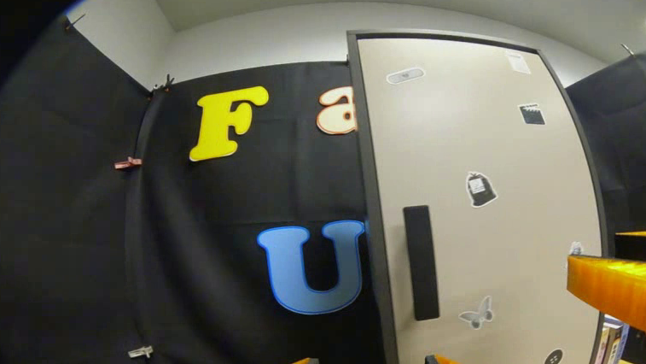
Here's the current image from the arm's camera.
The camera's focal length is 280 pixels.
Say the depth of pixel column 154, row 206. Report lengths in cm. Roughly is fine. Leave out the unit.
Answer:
85
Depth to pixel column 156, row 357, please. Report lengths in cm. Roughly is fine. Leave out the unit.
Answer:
67
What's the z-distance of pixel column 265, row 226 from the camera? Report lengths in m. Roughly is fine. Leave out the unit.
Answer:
0.82
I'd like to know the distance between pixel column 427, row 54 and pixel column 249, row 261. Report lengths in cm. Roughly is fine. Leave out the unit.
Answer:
76
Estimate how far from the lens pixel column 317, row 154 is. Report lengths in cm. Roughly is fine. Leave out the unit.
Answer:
90
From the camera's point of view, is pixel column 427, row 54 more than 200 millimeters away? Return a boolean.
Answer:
true
